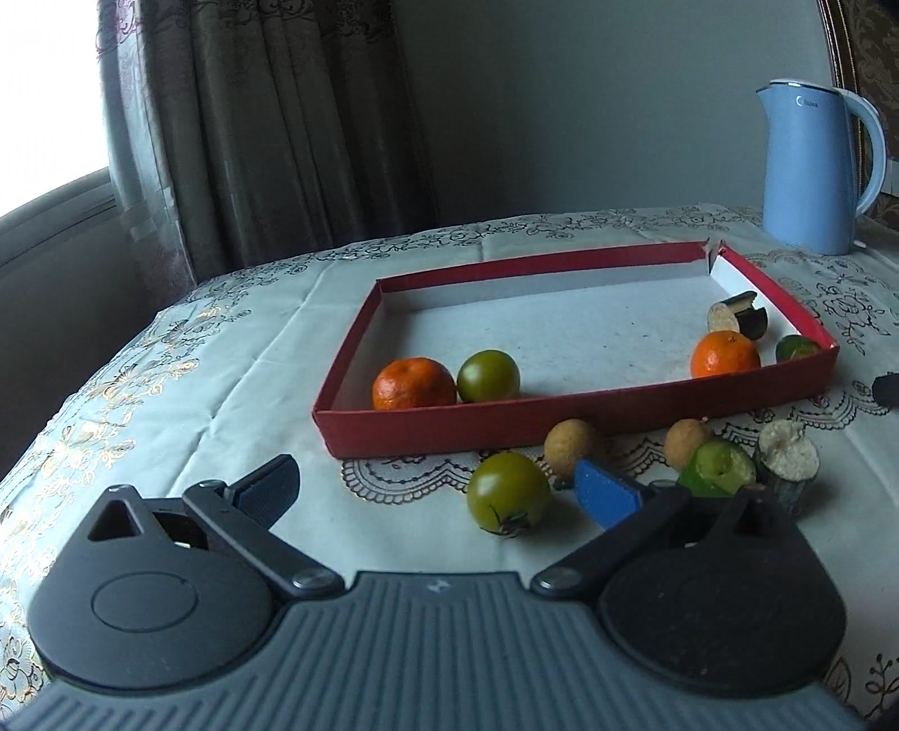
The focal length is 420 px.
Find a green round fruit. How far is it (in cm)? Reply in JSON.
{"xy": [510, 496], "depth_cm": 15.3}
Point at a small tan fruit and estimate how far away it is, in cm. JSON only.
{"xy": [688, 435], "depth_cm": 16.2}
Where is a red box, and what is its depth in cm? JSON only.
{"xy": [644, 275], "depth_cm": 33.8}
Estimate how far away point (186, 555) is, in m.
0.060
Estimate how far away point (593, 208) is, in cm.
110.6
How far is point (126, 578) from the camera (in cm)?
4.9
